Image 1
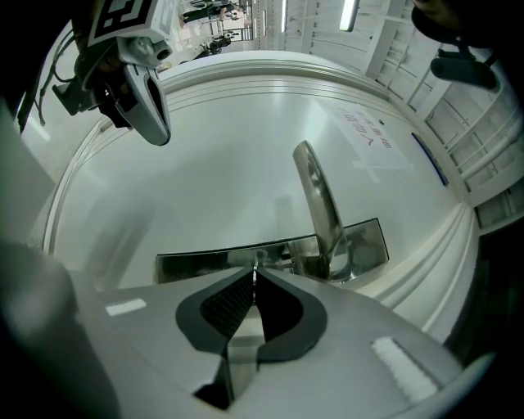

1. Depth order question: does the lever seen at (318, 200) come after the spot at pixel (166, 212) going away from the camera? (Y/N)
N
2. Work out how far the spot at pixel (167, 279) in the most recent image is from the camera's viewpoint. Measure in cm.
roughly 12.4 cm
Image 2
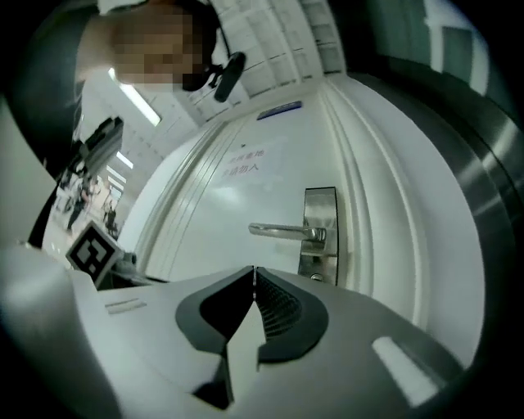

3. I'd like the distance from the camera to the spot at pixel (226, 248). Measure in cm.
roughly 31.8 cm
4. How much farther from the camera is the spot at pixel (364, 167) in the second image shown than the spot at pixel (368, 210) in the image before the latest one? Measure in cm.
3.6 cm
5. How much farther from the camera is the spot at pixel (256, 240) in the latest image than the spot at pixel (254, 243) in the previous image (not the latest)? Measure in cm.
14.0 cm
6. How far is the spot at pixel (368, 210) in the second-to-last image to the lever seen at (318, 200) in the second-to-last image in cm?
roughly 14.2 cm
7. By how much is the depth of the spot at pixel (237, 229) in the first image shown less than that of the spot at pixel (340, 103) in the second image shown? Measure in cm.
18.1 cm
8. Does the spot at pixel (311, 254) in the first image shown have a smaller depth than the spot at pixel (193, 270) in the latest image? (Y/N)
Y
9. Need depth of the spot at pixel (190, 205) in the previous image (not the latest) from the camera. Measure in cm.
roughly 16.8 cm
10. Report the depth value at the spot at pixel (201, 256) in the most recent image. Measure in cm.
roughly 34.6 cm
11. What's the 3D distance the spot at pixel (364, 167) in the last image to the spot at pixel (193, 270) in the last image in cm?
roughly 52.1 cm
